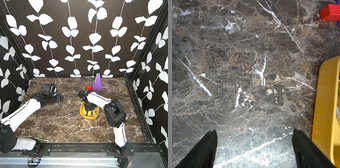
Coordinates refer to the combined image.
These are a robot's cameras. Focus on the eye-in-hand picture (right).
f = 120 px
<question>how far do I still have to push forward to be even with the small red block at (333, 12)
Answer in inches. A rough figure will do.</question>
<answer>I'd say 11 in.</answer>
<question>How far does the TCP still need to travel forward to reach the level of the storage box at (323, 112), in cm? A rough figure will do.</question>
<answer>Approximately 12 cm.</answer>
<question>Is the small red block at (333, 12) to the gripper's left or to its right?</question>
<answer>My answer: right.</answer>
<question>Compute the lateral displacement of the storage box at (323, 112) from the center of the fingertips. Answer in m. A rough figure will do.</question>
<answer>0.15 m right or so.</answer>
